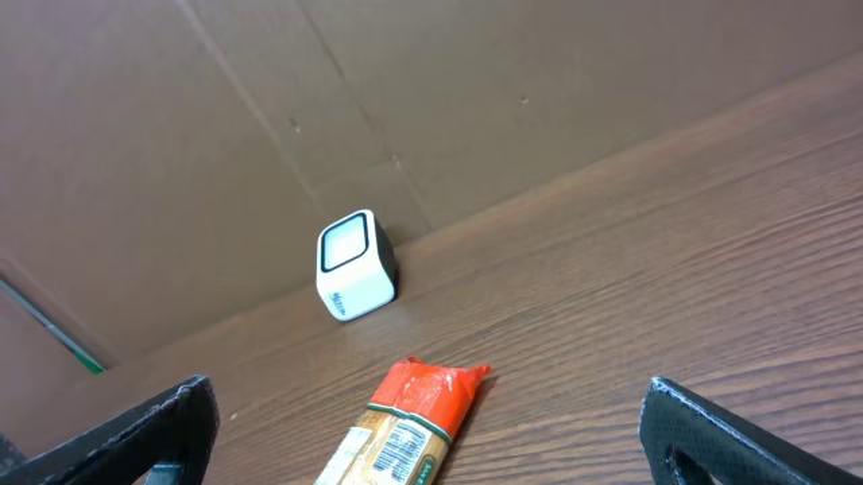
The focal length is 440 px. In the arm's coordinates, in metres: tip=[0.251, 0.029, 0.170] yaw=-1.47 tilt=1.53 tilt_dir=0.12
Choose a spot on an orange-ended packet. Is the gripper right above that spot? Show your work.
Orange-ended packet: pixel (394, 446)
Going straight down, the gripper lands: below the picture
Error right in the picture ≈ -0.107 m
Error up in the picture ≈ 0.130 m
Picture right, in the arm's axes = (cos(yaw), sin(yaw)) = (cos(-1.47), sin(-1.47)) = (0.101, -0.995)
Picture up, in the arm's axes = (-sin(yaw), cos(yaw)) = (0.995, 0.101)
Move = error right × picture right + error up × picture up = -0.107 × (0.101, -0.995) + 0.130 × (0.995, 0.101) = (0.119, 0.120) m
Goal = tip + move = (0.251, 0.029) + (0.119, 0.120) = (0.370, 0.149) m
Length of the move = √(0.119² + 0.120²) = 0.169 m
Lined up (within 0.02 m)? 0.169 ≥ 0.02, so no
